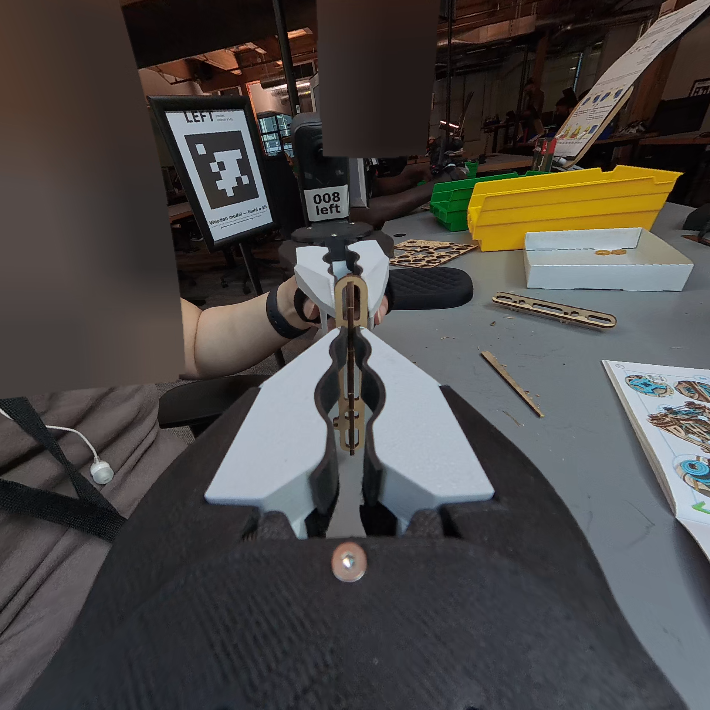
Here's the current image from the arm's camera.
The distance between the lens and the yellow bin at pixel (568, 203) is 507 mm.
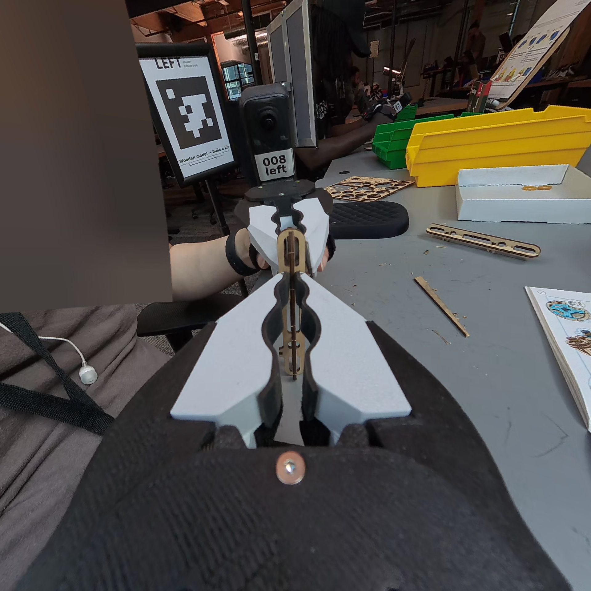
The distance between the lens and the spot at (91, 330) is 259 mm.
